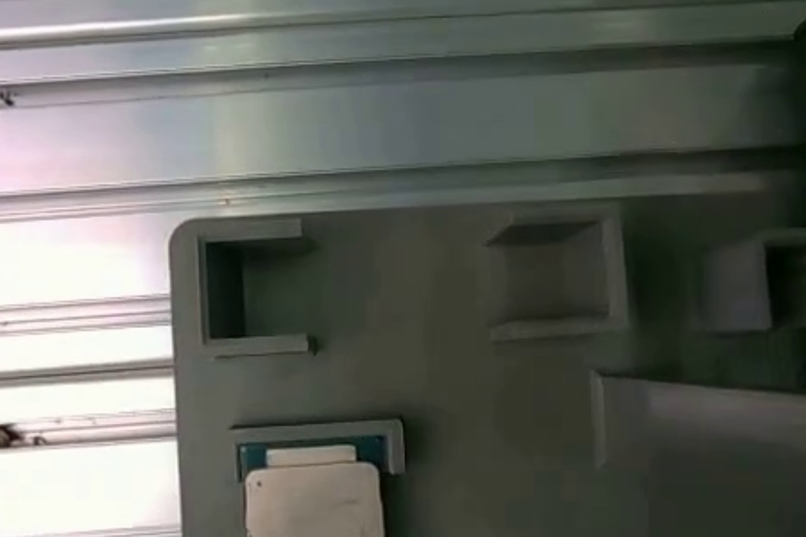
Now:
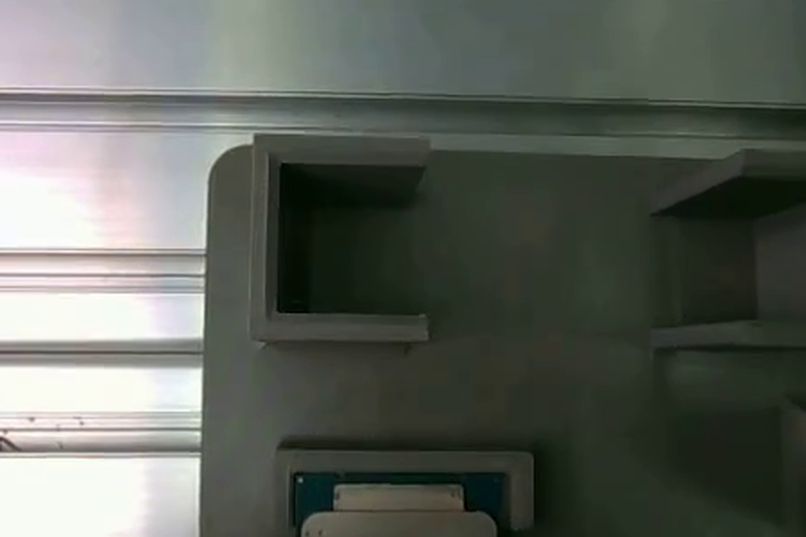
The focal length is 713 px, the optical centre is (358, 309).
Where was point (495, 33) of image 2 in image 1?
[366, 121]
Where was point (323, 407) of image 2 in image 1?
[258, 398]
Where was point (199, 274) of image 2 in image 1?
[167, 312]
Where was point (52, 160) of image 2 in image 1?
[59, 239]
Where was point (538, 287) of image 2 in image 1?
[405, 303]
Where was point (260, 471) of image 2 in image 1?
[218, 446]
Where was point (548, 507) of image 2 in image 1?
[423, 458]
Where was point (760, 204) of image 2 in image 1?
[549, 235]
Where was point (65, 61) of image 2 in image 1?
[62, 168]
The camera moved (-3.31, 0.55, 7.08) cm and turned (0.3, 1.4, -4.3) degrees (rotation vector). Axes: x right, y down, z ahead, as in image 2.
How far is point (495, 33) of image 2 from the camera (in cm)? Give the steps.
Match in image 1: (366, 121)
Lens distortion: small
Without the rotation = (366, 121) rotated by (-0.3, -1.4, 4.3) degrees = (363, 125)
Parallax in x = 363 - 495 = -132 px
Pixels from centre = 363 - 358 = 5 px
Depth = (focal length * move right - pixels from centre * move ahead) / parallax = (713 * (-3.31) - 5 * 7.08) / (-132) = (-2360.03 - 35.4) / (-132) = -2395.43 / (-132) = 18.1 cm
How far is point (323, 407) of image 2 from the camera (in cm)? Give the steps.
Match in image 1: (258, 398)
Lens distortion: small
Without the rotation = (258, 398) rotated by (-0.3, -1.4, 4.3) degrees = (234, 394)
Parallax in x = 234 - 323 = -89 px
Pixels from centre = 234 - 358 = -124 px
Depth = (focal length * move right - pixels from centre * move ahead) / parallax = (713 * (-3.31) - (-124) * 7.08) / (-89) = (-2360.03 - (-877.92)) / (-89) = -1482.11 / (-89) = 16.7 cm
